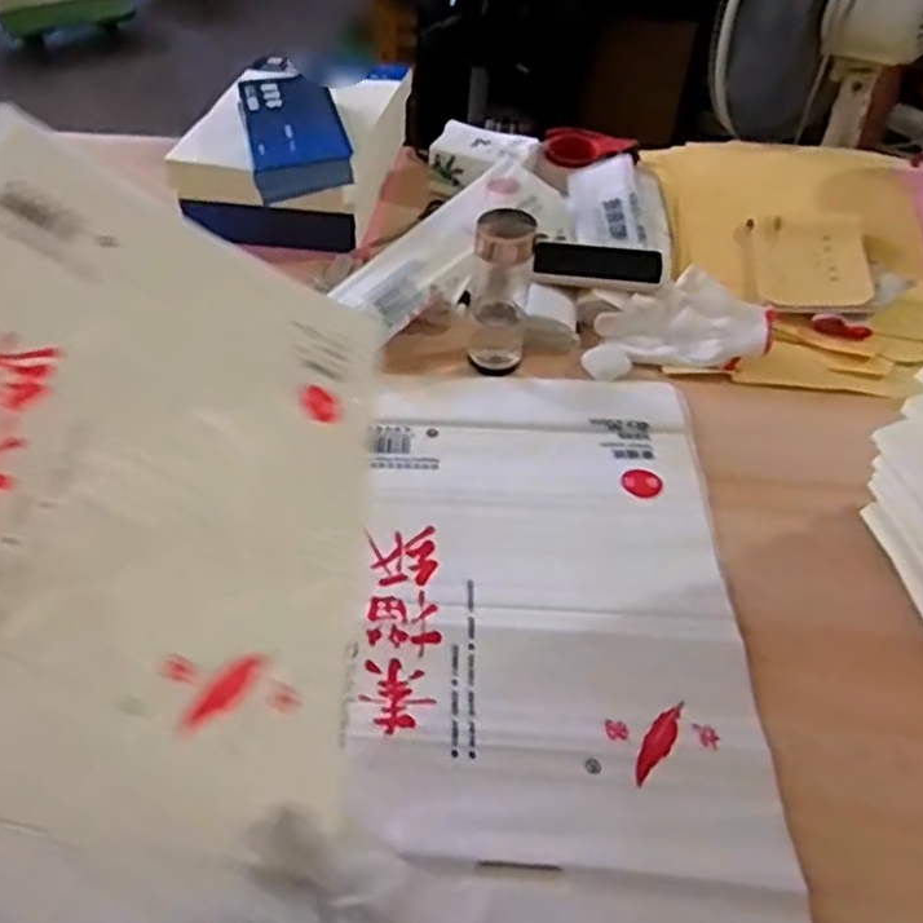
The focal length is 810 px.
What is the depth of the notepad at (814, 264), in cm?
107.5
